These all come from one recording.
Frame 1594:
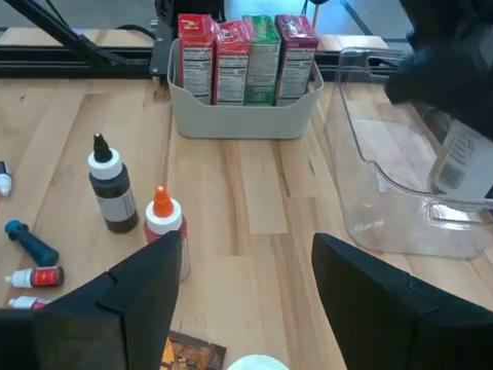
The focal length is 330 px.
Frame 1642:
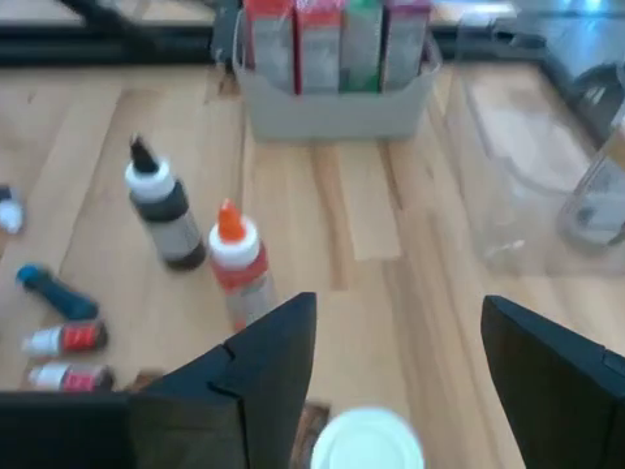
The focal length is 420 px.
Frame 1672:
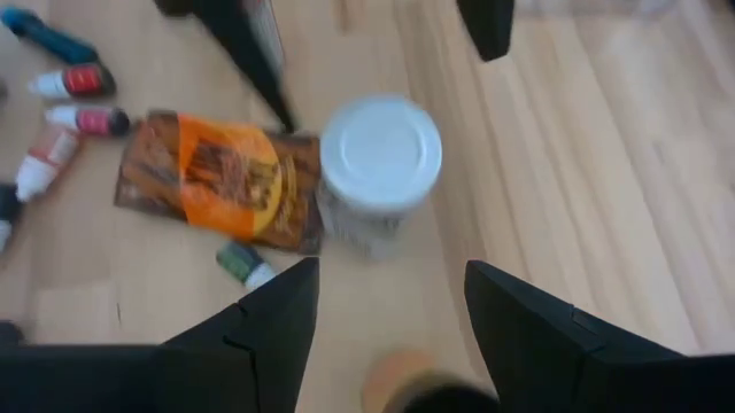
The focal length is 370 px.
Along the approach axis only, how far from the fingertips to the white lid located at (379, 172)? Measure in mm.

34 mm

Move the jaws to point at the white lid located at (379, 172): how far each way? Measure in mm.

left 5 mm, then up 21 mm

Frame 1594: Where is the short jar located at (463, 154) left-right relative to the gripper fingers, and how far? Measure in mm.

right 207 mm

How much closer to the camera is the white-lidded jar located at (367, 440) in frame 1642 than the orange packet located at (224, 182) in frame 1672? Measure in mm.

60 mm

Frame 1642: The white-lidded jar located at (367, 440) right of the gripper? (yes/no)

no

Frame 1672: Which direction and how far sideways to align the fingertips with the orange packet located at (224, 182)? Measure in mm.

left 97 mm

